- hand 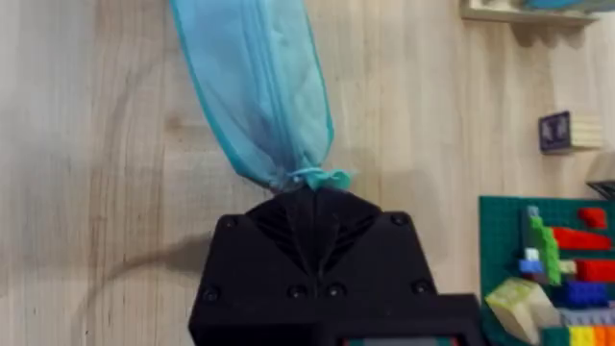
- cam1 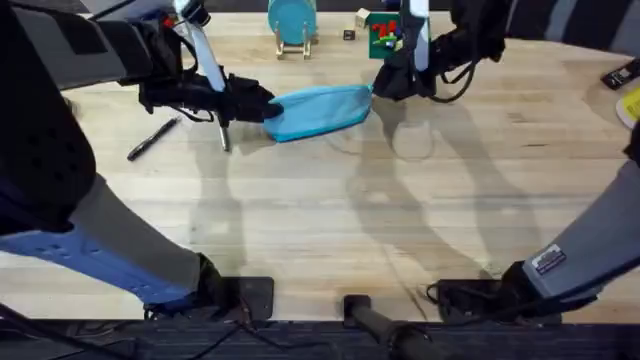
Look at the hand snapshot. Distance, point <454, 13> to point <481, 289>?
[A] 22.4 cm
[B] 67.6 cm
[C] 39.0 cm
A
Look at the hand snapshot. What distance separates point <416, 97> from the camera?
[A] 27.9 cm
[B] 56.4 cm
A
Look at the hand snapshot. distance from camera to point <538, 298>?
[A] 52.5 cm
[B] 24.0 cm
B
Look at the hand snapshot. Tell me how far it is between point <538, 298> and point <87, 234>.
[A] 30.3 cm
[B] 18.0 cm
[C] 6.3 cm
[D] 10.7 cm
A
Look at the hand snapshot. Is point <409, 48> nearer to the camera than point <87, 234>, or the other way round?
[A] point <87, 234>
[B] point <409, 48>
A
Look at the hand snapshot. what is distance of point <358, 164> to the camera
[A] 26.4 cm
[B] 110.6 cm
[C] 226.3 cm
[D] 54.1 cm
A
